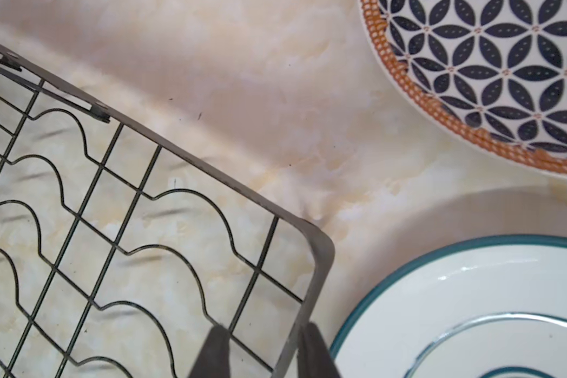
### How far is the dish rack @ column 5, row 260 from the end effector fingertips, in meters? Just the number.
0.275

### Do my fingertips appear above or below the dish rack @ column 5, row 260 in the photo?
Below.

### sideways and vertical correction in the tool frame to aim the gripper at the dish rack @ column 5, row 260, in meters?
left: 0.199, down: 0.117

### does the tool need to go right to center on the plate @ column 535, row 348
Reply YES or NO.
YES.

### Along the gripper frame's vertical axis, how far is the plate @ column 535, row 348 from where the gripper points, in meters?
down: 0.066

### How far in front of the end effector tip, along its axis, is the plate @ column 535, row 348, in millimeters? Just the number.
47

